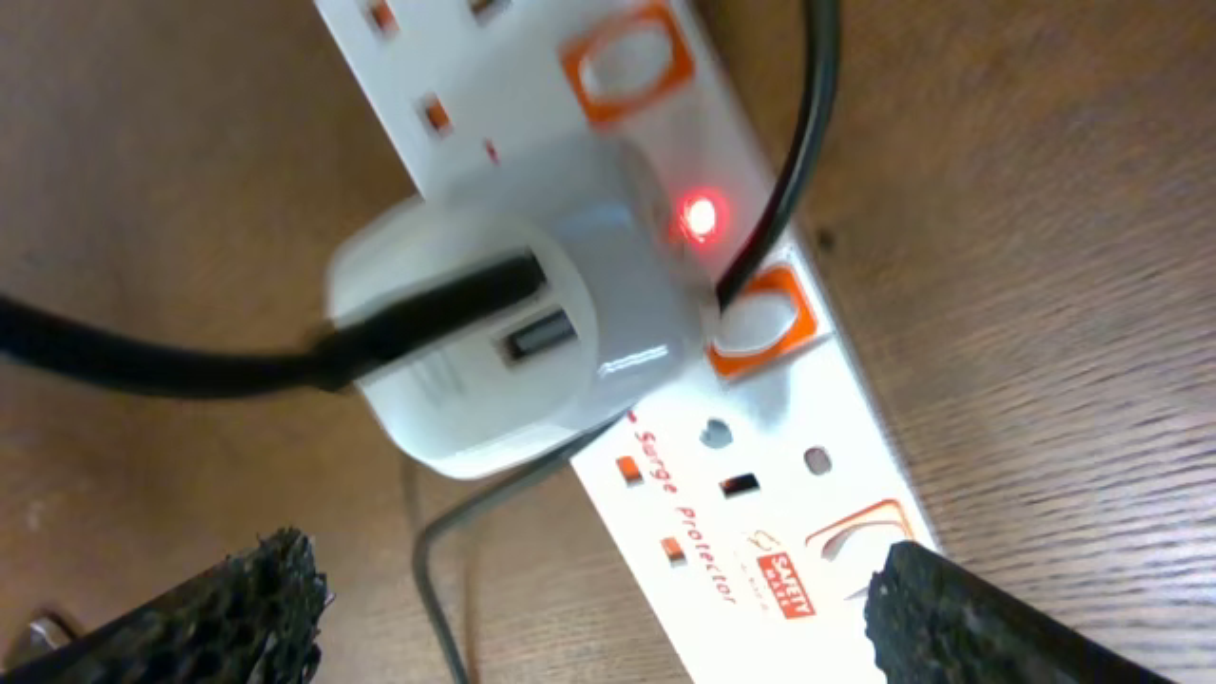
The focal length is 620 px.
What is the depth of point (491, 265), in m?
0.09
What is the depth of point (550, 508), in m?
0.18
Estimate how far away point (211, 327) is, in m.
0.21
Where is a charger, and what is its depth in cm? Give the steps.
Position in the image: (538, 371)
Edges: (457, 185), (585, 429)
Size in pixels = sqrt((585 - 457)**2 + (429 - 185)**2) = 276 px
Physical size ~ 4.4 cm
Depth = focal length * physical size / size in pixels = 620 * 4.4 / 276 = 9.9 cm
